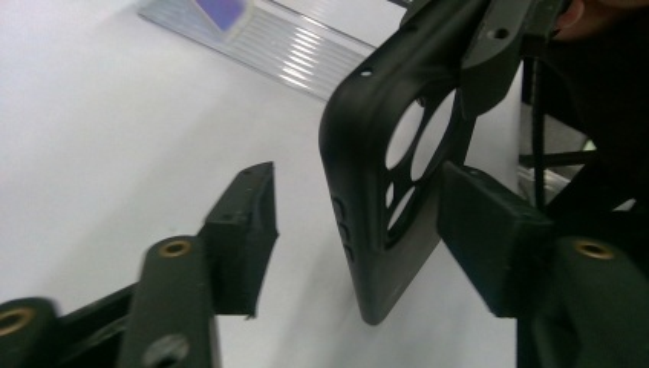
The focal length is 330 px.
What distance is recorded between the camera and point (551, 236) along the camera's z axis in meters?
0.072

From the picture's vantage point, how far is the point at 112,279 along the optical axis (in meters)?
0.192

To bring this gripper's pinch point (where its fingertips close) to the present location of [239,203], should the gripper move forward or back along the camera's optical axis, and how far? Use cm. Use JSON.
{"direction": "back", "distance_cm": 2.7}

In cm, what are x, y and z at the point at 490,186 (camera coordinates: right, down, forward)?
(4.3, 0.1, 8.5)

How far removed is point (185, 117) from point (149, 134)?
3.1cm

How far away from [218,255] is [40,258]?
17.9 centimetres

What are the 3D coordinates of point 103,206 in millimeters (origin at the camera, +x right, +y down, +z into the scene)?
(-142, 15, 213)

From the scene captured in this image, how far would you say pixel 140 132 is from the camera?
0.247m

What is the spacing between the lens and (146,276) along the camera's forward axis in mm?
65

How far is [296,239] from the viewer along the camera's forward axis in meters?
0.232

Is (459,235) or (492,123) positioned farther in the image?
(492,123)

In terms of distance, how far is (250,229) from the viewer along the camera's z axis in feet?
0.267

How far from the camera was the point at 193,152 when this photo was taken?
0.818 feet

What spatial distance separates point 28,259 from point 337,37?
1.067 ft

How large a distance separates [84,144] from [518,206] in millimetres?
266

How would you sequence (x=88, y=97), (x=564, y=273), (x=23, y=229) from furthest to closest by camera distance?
(x=88, y=97), (x=23, y=229), (x=564, y=273)

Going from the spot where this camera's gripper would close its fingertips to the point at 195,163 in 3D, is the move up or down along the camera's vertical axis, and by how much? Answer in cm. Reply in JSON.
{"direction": "up", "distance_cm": 2.2}

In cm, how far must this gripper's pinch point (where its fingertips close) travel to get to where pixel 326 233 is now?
13.1

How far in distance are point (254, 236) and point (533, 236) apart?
65 mm

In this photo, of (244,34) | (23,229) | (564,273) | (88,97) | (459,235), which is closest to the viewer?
(564,273)

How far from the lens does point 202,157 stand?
24.9 cm

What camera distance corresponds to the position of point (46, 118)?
235mm

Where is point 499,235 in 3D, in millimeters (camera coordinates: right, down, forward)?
(41, 12, 77)

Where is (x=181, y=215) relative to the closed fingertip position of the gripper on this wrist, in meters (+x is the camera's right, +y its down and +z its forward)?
(-0.106, 0.015, 0.109)

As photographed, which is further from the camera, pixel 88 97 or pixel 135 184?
pixel 88 97

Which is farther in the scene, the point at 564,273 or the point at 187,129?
the point at 187,129

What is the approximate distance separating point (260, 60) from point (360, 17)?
153mm
